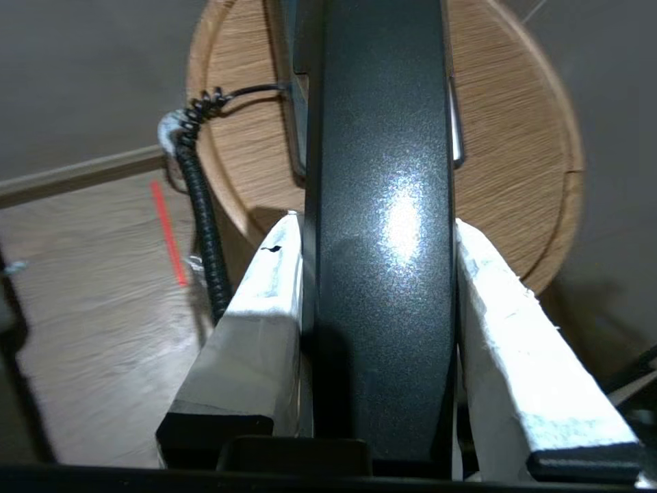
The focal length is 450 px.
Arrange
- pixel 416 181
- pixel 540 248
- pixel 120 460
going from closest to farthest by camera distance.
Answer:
1. pixel 416 181
2. pixel 540 248
3. pixel 120 460

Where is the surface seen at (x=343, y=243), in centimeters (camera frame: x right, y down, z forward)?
(0.3, -0.1, 10.1)

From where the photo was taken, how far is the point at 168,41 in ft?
1.996

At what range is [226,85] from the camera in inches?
15.02

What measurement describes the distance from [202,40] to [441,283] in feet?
1.168

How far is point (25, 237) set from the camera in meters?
0.842

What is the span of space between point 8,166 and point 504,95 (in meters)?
0.755

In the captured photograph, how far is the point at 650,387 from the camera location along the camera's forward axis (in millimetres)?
349

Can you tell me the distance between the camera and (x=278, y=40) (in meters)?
0.389

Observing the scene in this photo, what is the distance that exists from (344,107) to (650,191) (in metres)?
1.026

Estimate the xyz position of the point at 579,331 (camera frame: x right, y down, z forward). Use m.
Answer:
(0.669, 0.227, 1.169)

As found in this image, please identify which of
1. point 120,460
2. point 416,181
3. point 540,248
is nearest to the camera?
point 416,181

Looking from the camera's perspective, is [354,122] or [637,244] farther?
[637,244]

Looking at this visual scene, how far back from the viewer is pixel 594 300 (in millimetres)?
1098

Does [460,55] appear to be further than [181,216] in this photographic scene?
No

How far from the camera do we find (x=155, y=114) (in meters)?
0.769

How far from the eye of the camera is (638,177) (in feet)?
2.963

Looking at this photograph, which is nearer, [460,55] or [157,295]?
[460,55]

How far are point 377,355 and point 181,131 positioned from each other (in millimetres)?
309

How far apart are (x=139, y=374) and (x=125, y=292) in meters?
0.163

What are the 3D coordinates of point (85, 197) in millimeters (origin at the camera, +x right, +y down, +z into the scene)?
(-491, -99, 900)

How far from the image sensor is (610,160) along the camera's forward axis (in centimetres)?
94.1

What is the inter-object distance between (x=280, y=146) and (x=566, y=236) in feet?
0.964
